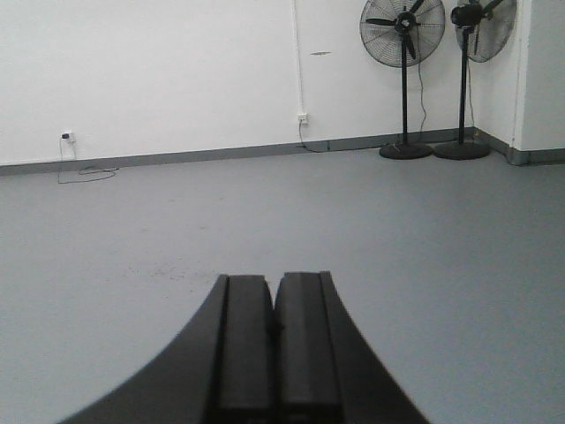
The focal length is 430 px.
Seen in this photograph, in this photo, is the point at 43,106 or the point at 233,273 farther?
the point at 43,106

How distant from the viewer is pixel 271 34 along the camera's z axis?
3.38 m

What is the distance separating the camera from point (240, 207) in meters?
2.69

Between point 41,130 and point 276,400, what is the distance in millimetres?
4174

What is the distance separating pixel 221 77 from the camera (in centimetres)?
350.5

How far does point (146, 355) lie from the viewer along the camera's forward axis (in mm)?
1493

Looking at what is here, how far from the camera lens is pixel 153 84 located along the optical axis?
354.0 cm

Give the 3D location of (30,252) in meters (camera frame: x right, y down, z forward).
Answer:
(-1.316, 0.320, 2.395)

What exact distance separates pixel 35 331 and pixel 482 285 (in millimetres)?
1726

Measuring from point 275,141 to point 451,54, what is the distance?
1496 mm

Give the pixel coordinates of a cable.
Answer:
(65, 136)

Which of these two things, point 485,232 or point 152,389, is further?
point 485,232

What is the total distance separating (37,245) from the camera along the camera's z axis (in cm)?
247.6

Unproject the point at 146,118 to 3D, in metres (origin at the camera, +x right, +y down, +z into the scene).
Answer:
(-1.046, -0.620, 3.645)

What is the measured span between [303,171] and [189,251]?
4.174 ft

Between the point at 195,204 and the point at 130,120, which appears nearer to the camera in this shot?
the point at 195,204

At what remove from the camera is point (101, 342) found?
1593mm

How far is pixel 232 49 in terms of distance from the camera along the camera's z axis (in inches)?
134.80
